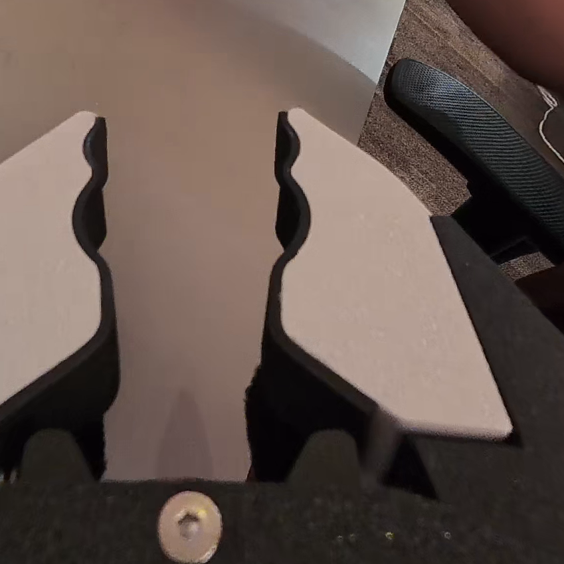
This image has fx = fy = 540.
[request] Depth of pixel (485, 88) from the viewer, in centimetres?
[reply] Close to 230.9 centimetres.
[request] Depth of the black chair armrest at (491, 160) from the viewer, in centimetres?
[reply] Close to 43.9 centimetres.
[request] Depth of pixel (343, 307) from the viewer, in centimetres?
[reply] Close to 8.1 centimetres.
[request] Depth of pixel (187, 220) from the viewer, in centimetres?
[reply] Close to 24.0 centimetres.
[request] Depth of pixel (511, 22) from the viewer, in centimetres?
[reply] Close to 39.3 centimetres.
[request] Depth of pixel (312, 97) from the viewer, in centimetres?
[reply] Close to 33.6 centimetres.
